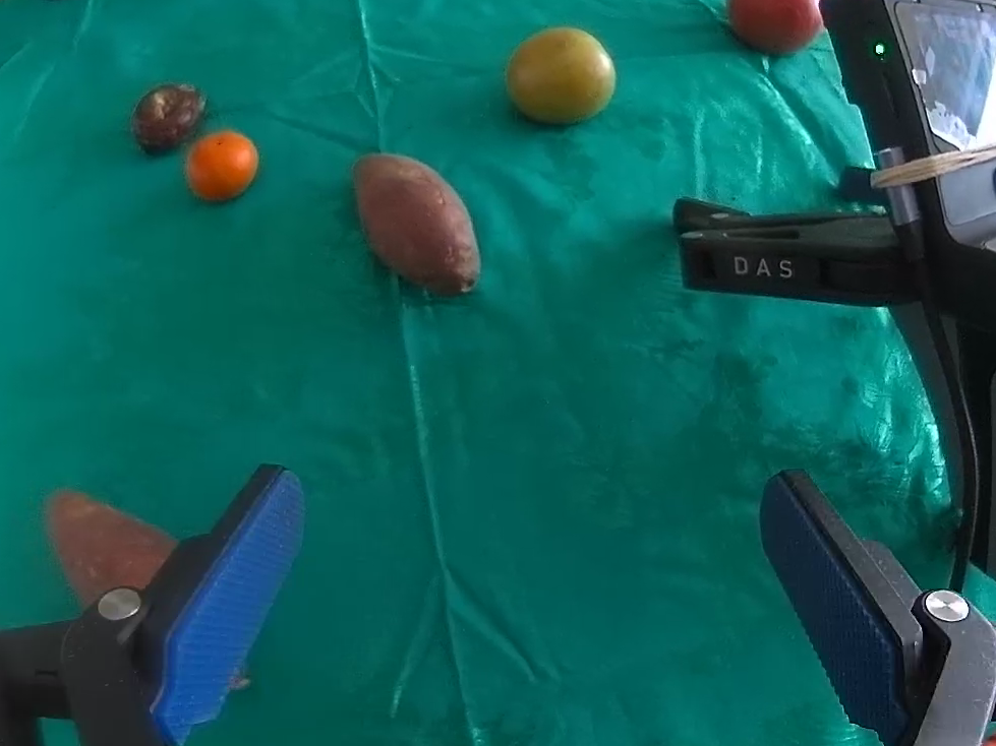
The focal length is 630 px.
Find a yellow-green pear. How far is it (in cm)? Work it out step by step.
Pixel: (561, 74)
Edges: (506, 76), (616, 76)
Apparent size = 616 − 506 = 110 px
Real size ≈ 5.4 cm
Distance = focal length × real size / apparent size = 630 × 5.4 / 110 = 30.9 cm
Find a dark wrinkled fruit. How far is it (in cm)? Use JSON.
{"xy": [168, 115], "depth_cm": 27.6}
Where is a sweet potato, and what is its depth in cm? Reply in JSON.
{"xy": [417, 223], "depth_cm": 22.6}
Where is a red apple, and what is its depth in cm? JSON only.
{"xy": [774, 4], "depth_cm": 35.0}
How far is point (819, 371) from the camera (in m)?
0.242
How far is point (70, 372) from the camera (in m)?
0.211
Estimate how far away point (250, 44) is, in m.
0.345
